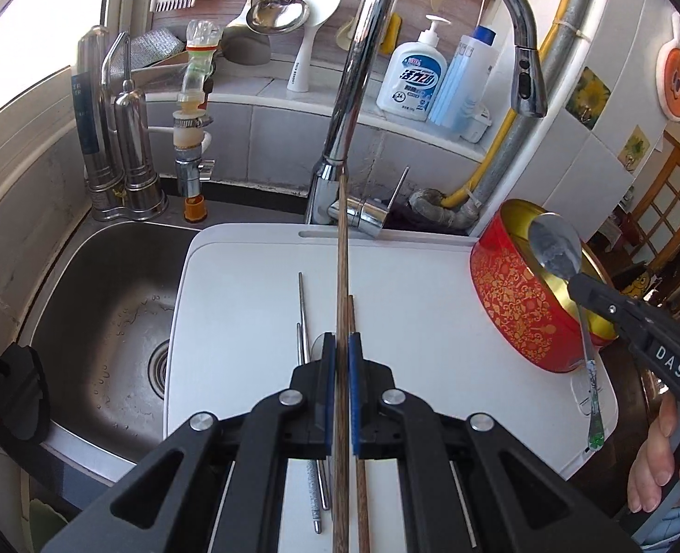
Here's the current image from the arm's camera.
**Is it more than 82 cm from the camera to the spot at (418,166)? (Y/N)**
N

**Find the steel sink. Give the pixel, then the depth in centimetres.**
(111,293), 36.9 cm

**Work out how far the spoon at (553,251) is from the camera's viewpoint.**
15.2 cm

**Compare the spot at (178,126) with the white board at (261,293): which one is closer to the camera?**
the spot at (178,126)

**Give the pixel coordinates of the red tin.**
(516,302)

